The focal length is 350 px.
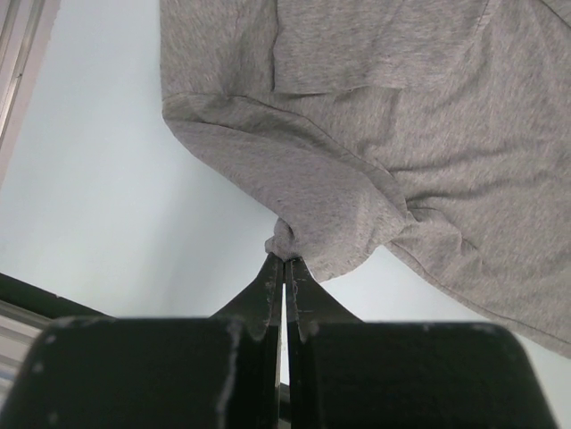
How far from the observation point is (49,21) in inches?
11.29

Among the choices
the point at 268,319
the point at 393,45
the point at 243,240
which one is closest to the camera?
the point at 268,319

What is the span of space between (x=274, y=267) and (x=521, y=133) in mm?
298

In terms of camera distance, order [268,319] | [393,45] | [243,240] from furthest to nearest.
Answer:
[243,240]
[393,45]
[268,319]

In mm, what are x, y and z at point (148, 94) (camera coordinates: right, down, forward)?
(-116, -103, 297)

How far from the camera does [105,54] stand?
290 millimetres

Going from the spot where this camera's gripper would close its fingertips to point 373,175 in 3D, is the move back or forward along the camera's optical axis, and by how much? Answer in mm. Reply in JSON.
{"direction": "forward", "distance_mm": 152}

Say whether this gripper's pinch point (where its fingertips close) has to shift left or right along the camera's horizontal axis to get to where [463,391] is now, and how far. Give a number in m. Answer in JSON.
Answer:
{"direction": "right", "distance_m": 0.018}

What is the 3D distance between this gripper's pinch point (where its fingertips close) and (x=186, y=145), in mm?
165

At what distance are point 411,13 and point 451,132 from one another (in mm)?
104

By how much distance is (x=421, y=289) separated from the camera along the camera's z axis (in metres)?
0.339

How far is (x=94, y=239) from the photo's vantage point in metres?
0.321

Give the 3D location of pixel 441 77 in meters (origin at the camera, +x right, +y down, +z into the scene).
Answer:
(0.130, -0.113, 0.282)

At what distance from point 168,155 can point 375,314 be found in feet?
0.812

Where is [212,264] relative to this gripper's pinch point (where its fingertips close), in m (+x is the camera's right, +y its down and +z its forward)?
(-0.065, 0.030, 0.178)

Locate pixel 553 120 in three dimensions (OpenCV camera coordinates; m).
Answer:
(0.240, -0.084, 0.301)

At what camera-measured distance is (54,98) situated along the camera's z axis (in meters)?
0.296

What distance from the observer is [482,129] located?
303mm

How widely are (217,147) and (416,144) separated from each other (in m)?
0.172

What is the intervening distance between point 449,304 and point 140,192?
12.45 inches

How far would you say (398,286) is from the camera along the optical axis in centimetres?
33.7

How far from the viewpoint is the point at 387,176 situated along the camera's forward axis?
30.5 centimetres

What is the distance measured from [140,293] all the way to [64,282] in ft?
0.238

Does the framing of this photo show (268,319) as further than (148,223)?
No

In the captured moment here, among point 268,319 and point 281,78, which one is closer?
point 268,319

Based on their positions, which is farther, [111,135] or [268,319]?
[111,135]

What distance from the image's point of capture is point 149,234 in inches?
12.62
